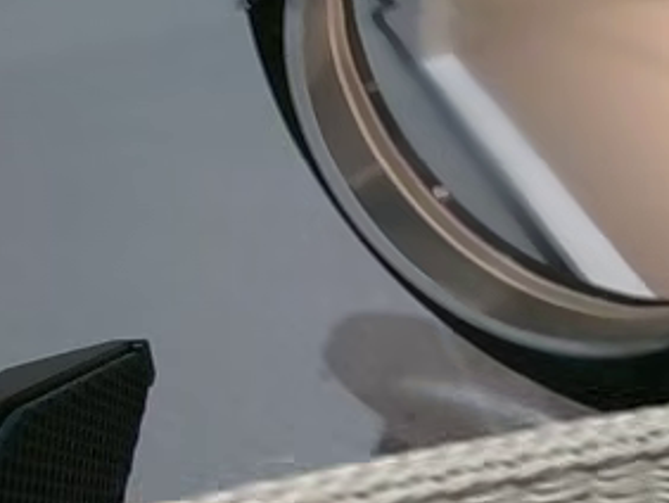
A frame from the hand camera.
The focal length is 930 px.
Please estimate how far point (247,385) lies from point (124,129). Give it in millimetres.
It comes to 495 mm.
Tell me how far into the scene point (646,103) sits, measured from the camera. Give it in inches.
The depth is 13.9 in.
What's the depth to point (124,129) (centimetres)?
Estimated at 121.1 cm.
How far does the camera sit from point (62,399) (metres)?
Its depth is about 0.093 m.
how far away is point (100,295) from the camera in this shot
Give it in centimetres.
96.3 cm or so.
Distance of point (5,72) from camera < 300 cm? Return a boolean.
true
